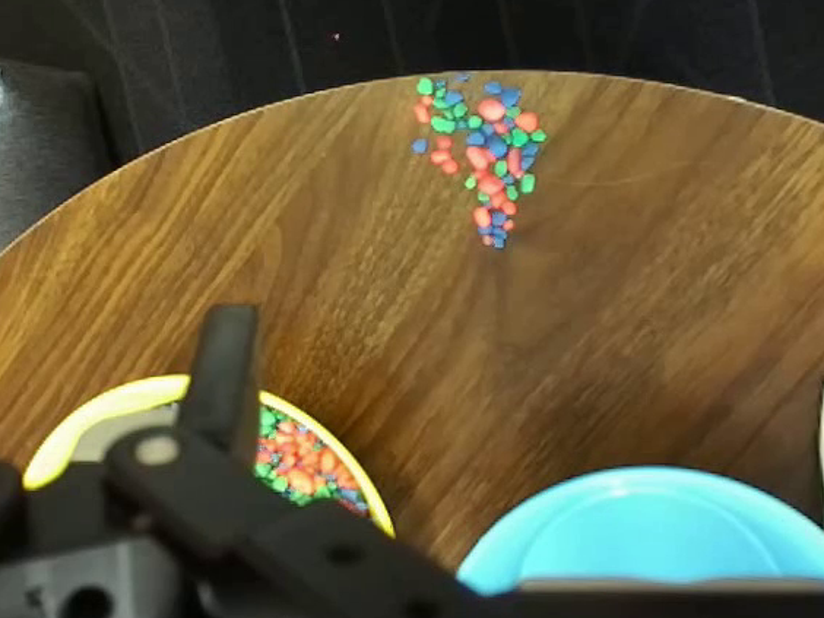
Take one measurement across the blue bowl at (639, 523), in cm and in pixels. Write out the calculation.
Physical size ≈ 12.2 cm
Opposite edges: (488, 531), (821, 530)
Size in the image = √((821 − 488)² + (531 − 530)²) = 333 px
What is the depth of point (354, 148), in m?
0.48
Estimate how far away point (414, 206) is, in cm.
47.6
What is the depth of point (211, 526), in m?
0.10
